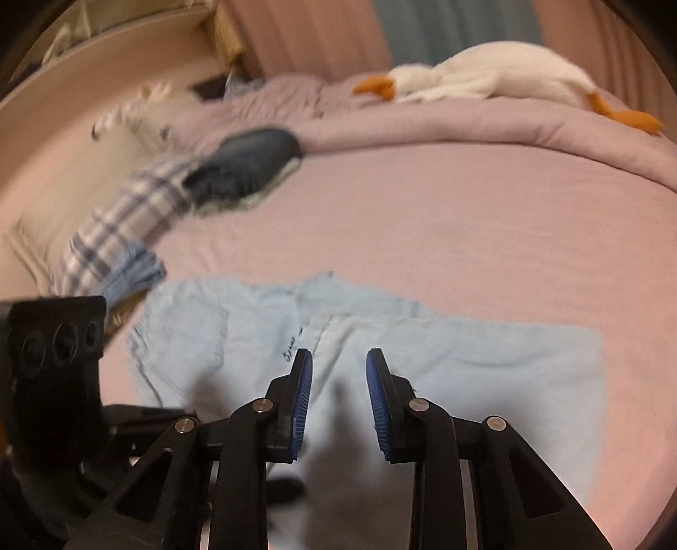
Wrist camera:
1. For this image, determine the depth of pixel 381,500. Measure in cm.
10.9 cm.
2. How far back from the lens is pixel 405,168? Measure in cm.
38.0 cm.
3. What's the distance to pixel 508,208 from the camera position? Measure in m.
0.242 m.
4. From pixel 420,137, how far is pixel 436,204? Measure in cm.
23.8 cm.
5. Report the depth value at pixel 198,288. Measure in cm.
29.1 cm.
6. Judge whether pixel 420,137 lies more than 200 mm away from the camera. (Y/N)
Y.
